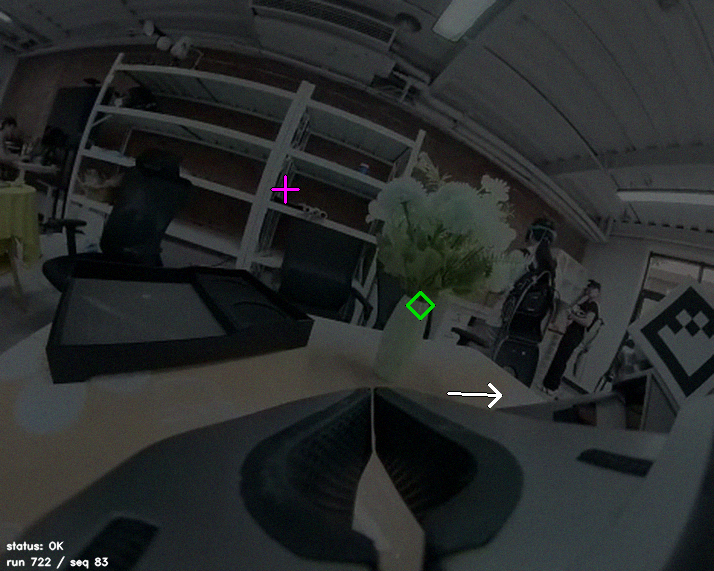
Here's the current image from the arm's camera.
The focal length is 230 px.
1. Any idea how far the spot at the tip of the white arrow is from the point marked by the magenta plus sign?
About 2313 millimeters apart.
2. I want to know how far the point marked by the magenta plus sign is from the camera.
Its depth is about 2118 millimeters.
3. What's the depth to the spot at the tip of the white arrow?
The depth is 369 millimeters.
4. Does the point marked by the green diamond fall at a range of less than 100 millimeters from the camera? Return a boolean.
False
